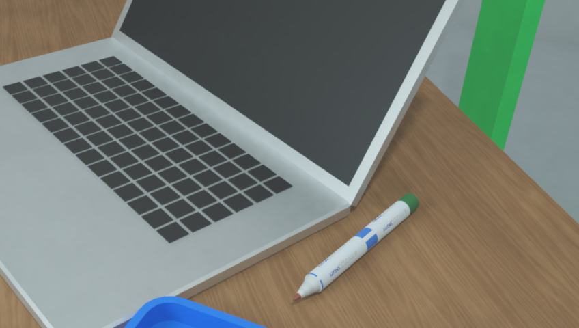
Q: Let me know the depth of the marker @ (357, 246). Answer in m.
A: Looks like 0.511 m.
Q: Give me the range from the camera to the laptop @ (196, 143). Answer in m.
A: That's 0.603 m.
Q: What is the distance between the camera and point (298, 228), in m?
A: 0.525 m, roughly.
Q: Camera distance of point (362, 154), in m?
A: 0.552 m.
